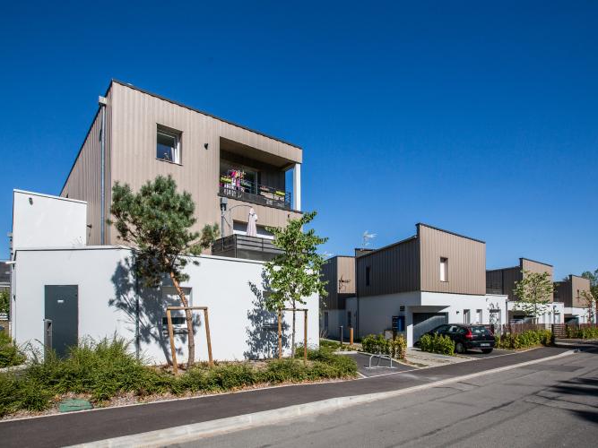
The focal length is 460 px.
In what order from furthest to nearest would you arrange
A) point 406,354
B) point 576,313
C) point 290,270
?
point 576,313
point 406,354
point 290,270

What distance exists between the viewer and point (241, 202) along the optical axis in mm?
19196

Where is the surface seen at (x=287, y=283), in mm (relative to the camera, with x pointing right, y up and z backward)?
(-353, -1800, -13905)

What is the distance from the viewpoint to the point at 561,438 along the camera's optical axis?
716 centimetres

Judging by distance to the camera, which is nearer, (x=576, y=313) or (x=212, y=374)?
(x=212, y=374)

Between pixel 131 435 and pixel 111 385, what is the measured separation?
2519 millimetres

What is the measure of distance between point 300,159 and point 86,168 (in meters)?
9.33

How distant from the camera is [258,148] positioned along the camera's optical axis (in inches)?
801

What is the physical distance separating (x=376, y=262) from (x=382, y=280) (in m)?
1.55

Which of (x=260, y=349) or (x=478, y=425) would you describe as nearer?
(x=478, y=425)

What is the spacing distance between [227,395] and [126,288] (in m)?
4.31

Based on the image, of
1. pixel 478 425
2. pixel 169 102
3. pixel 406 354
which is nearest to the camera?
pixel 478 425

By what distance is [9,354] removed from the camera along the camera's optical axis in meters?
11.7

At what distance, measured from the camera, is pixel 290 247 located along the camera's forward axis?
14.1 meters

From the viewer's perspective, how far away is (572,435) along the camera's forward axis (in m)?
7.37

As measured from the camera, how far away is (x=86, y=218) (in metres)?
17.1

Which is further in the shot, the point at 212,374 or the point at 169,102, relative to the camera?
the point at 169,102

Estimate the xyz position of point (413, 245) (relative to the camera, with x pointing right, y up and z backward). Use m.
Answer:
(6.43, -1.18, -25.83)

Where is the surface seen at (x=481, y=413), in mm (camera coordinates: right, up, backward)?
(3572, -3704, -9003)

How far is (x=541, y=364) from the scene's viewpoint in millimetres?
18326

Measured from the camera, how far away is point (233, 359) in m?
14.3

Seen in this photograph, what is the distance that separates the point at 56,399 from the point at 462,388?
9.61 meters

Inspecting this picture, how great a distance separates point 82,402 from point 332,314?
27.4 m
